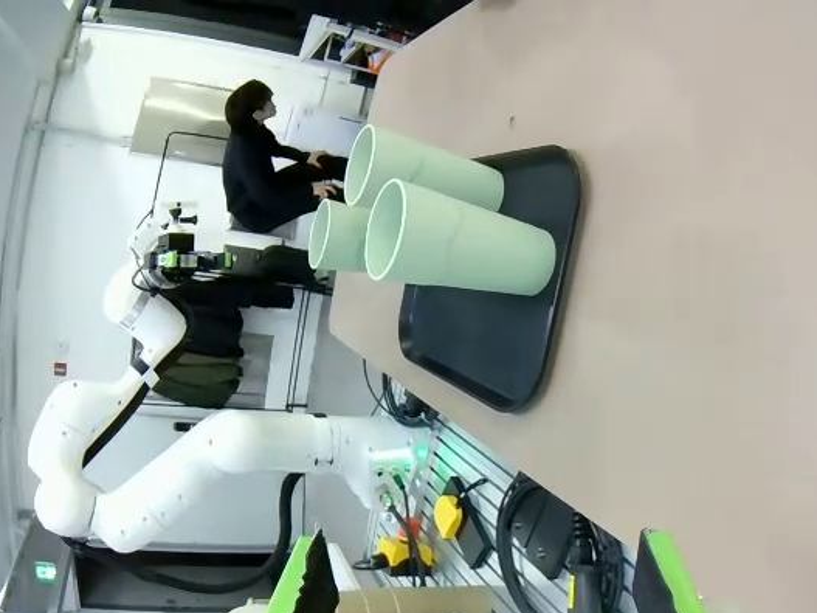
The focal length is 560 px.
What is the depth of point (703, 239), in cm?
36.7
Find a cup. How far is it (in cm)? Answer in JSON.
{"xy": [427, 236], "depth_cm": 43.3}
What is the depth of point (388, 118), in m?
0.950
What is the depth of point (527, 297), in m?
0.544
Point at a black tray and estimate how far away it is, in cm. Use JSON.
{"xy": [486, 342], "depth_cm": 60.8}
